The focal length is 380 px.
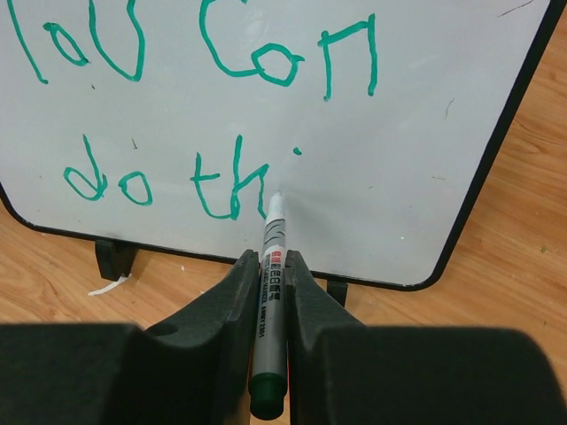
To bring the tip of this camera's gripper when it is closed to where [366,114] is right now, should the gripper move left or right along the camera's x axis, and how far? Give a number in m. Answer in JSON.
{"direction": "right", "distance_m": 0.043}

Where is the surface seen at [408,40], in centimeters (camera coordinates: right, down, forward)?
(5.3, -7.3, 15.9)

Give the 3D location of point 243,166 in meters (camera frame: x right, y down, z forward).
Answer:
(-0.022, -0.026, 0.213)

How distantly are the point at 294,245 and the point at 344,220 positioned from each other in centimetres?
3.8

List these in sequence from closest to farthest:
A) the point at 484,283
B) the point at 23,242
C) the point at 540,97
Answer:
1. the point at 484,283
2. the point at 23,242
3. the point at 540,97

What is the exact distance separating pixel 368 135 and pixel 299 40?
5.6 cm

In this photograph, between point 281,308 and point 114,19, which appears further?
point 114,19

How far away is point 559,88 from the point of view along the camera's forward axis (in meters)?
0.326

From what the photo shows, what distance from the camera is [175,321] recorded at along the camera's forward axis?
0.081 m

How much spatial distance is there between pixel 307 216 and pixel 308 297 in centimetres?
13.2

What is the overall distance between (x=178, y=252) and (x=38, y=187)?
9.9 cm

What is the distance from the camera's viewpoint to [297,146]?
0.655 ft

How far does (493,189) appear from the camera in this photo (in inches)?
11.69

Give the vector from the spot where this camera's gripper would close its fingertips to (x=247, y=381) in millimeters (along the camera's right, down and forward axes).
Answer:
(-6, 26, -48)

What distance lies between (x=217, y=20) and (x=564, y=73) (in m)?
0.326

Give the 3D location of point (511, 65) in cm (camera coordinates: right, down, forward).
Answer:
(9.6, -6.2, 15.7)

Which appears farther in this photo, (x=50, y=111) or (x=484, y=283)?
(x=484, y=283)

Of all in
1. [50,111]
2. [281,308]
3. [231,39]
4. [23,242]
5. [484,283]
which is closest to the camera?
[281,308]

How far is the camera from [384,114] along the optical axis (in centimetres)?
18.0

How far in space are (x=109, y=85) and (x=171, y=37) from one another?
4.6 centimetres

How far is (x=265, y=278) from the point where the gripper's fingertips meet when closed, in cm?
1.8

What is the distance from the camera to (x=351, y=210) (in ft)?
0.717

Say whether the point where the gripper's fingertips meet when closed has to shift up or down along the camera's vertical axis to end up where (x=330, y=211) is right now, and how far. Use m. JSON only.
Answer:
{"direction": "up", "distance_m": 0.020}

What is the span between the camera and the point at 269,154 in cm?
20.6

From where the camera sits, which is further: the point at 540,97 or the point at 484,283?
the point at 540,97

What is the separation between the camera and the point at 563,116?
1.038ft

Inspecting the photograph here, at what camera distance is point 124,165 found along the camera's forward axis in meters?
0.227
